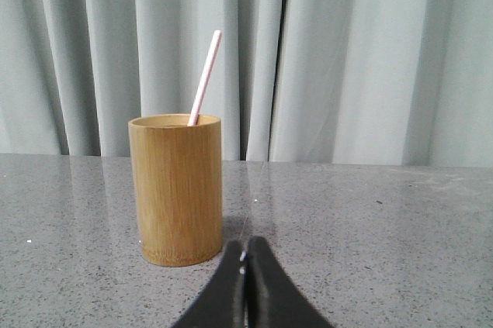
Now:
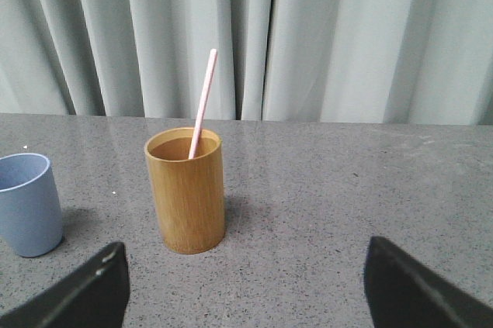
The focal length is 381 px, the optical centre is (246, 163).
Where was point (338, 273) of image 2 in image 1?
[372, 289]
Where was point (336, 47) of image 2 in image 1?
[346, 85]
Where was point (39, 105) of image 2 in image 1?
[32, 144]
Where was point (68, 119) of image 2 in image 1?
[59, 158]
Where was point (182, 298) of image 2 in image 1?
[158, 312]
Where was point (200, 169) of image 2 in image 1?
[194, 142]
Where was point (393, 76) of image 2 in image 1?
[409, 112]
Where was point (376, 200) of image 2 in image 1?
[407, 223]
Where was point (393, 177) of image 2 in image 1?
[424, 205]
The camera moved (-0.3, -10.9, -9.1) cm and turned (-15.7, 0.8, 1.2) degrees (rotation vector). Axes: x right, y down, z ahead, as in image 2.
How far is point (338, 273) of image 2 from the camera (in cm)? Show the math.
In image 1: (372, 289)
Lens distortion: small
With the camera's turn undone = (372, 289) rotated by (15.7, -0.8, -1.2) degrees = (362, 178)
Shift in y = 178 - 273 = -95 px
Pixels from centre = 178 - 163 = 15 px
Depth = (focal length · move down - pixels from centre · move ahead) / shift = (381 · (-10.9) - 15 · (-9.1)) / (-95) = (-4152.9 - (-136.5)) / (-95) = -4016.4 / (-95) = 42.3 cm
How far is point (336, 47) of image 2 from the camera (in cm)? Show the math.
In image 1: (346, 85)
Lens distortion: small
With the camera's turn undone = (346, 85) rotated by (15.7, -0.8, -1.2) degrees = (347, -35)
Shift in y = -35 - 47 = -82 px
Pixels from centre = -35 - 163 = -198 px
Depth = (focal length · move down - pixels from centre · move ahead) / shift = (381 · (-10.9) - (-198) · (-9.1)) / (-82) = (-4152.9 - 1801.8) / (-82) = -5954.7 / (-82) = 72.6 cm
